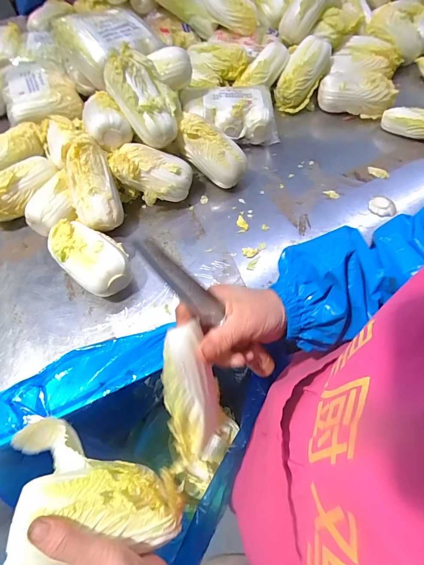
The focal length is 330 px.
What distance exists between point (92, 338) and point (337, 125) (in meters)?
0.692

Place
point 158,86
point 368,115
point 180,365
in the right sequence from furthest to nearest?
point 368,115 → point 158,86 → point 180,365

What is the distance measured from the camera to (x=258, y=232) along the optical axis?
584mm

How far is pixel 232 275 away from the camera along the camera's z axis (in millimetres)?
541

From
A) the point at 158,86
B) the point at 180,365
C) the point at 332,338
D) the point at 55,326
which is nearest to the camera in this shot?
the point at 180,365

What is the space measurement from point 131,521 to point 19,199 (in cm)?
51.9

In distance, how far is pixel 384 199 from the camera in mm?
598

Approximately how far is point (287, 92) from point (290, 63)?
68 millimetres

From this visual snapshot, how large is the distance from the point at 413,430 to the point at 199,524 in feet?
1.089

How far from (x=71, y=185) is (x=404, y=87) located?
29.98 inches

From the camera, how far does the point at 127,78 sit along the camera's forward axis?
0.512 metres

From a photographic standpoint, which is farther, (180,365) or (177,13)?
(177,13)

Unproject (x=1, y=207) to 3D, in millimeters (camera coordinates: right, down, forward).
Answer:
(-350, -126, 546)

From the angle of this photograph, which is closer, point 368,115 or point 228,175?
point 228,175

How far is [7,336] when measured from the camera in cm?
48.8

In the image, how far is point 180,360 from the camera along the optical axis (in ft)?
0.914

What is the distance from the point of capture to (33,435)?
1.167ft

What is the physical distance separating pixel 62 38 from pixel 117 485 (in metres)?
0.699

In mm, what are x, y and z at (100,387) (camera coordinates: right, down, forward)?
(-154, 144, 450)

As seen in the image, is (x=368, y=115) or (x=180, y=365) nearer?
(x=180, y=365)

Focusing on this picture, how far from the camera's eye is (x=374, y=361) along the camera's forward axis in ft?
0.627

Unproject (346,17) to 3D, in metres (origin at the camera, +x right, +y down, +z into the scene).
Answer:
(0.318, -0.624, 0.772)

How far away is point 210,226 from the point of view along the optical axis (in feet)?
1.948
